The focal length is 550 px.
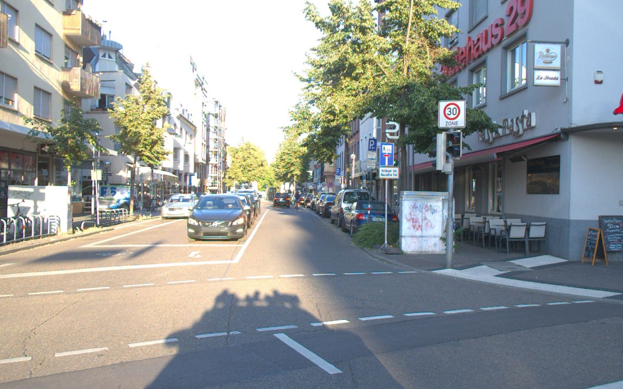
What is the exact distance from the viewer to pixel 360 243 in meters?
17.3

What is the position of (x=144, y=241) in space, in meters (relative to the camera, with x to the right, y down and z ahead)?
(-5.22, 1.40, 17.47)

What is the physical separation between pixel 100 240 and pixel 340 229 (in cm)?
960

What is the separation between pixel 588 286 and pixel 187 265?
25.1 feet

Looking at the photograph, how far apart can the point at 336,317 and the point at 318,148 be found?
26240 millimetres

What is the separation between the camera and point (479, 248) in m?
15.9

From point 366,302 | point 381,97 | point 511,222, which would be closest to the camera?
point 366,302

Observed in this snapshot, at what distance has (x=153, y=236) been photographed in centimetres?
1897

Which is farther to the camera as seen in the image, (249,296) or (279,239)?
(279,239)

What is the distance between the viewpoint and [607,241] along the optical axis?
1304cm

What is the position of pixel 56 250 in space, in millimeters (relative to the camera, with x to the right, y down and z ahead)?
(-6870, 1449, 15109)

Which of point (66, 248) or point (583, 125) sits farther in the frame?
point (66, 248)

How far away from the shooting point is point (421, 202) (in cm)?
1528

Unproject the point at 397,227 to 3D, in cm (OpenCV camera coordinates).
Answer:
(266, 96, 1718)

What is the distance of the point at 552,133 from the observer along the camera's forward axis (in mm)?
14271

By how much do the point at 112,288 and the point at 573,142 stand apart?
11376 millimetres

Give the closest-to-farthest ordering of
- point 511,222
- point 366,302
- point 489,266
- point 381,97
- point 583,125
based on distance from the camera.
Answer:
point 366,302
point 489,266
point 583,125
point 511,222
point 381,97

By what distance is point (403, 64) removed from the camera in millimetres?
17682

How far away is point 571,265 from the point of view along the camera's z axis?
12236mm

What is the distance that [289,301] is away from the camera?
7.78 m

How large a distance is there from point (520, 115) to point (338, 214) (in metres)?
12.1

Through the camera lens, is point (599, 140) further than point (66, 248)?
No

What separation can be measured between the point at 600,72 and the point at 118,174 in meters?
37.8
